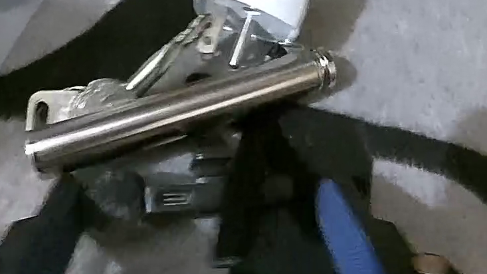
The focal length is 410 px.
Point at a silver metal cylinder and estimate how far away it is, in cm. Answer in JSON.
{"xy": [73, 143], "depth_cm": 11.9}
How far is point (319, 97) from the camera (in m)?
0.145
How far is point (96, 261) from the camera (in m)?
0.114
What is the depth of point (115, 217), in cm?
12.1
